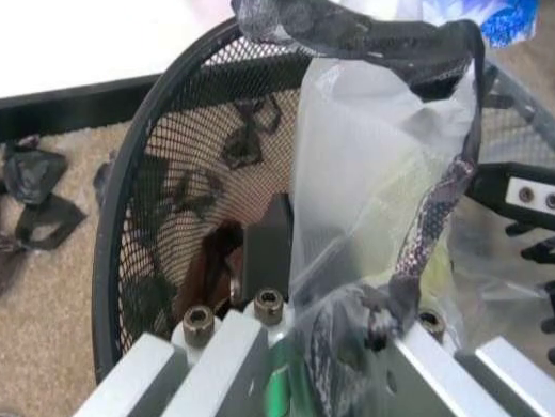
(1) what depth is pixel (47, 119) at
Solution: 39.3 centimeters.
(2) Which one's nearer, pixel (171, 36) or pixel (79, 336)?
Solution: Pixel (79, 336).
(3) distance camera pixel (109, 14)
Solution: 35.1 centimeters.
